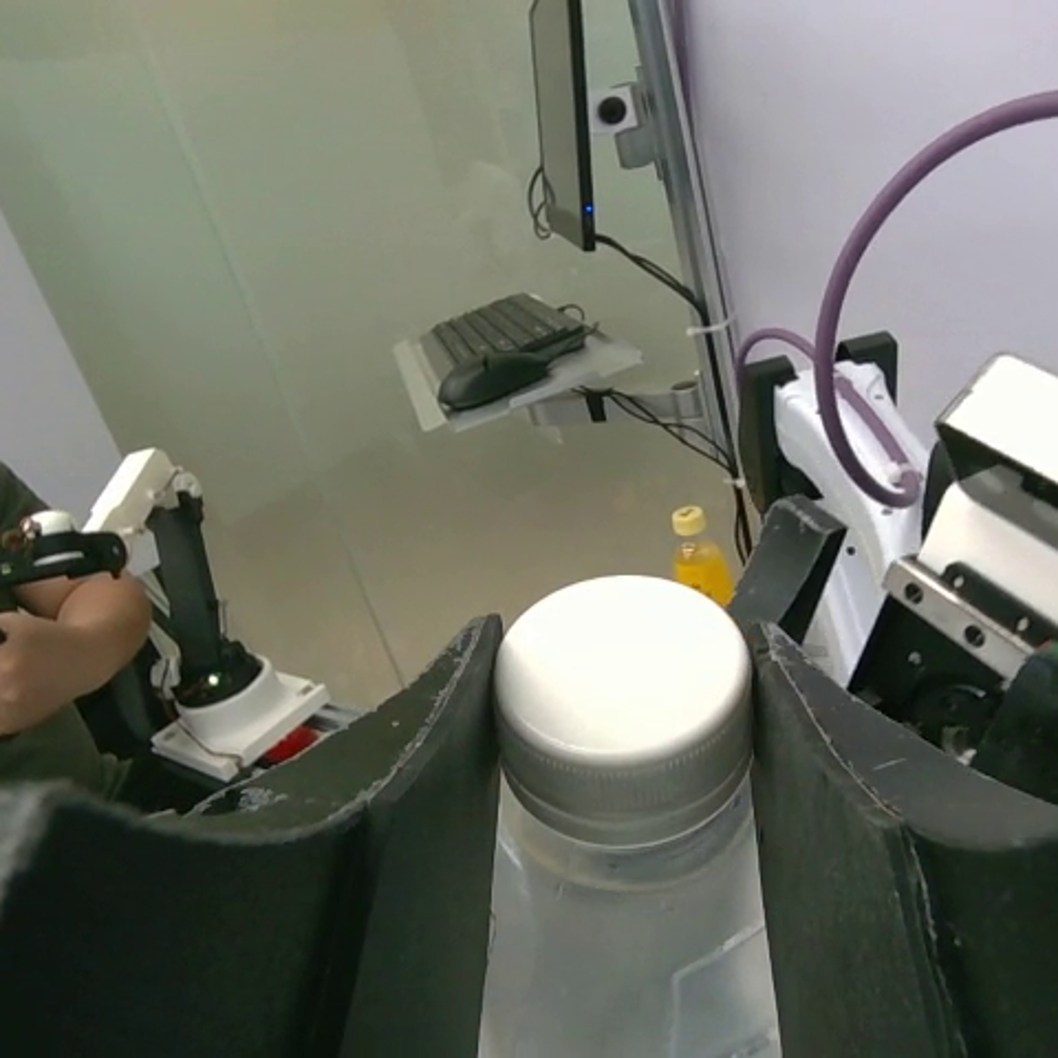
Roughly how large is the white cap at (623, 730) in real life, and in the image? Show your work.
True size ≈ 4.2 cm
Opposite edges: (619, 578), (627, 844)
Apparent size = √((627 − 619)² + (844 − 578)²) = 266 px
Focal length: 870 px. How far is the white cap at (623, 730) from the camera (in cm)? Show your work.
Distance from the camera = focal length × true size / apparent size = 870 × 4.2 / 266 = 13.7 cm
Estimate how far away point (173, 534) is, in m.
0.939
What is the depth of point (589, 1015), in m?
0.152
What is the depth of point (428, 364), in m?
0.889
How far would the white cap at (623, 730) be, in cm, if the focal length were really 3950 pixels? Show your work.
Distance from the camera = focal length × true size / apparent size = 3950 × 4.2 / 266 = 62.4 cm
